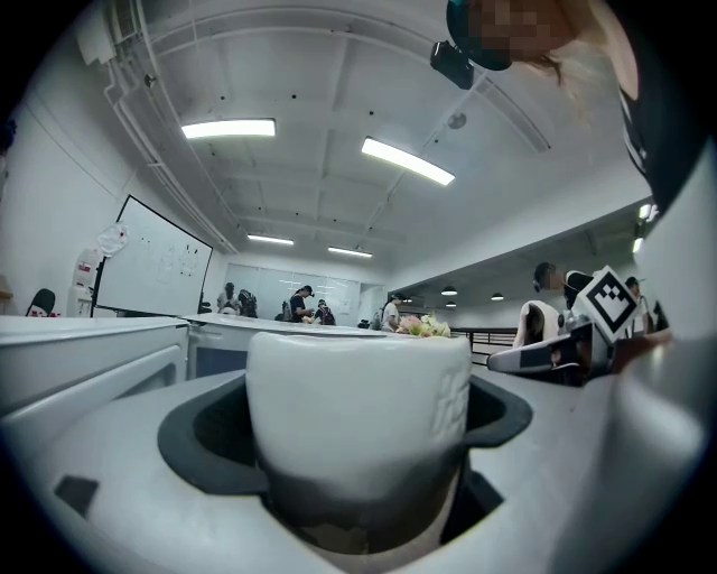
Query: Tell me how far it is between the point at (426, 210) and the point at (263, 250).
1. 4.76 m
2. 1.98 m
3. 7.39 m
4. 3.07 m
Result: 1.
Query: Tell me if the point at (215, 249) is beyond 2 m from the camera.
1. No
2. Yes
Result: 2.
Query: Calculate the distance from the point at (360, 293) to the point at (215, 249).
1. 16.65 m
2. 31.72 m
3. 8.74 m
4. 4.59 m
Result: 4.
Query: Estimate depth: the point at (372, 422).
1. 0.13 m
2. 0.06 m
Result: 2.
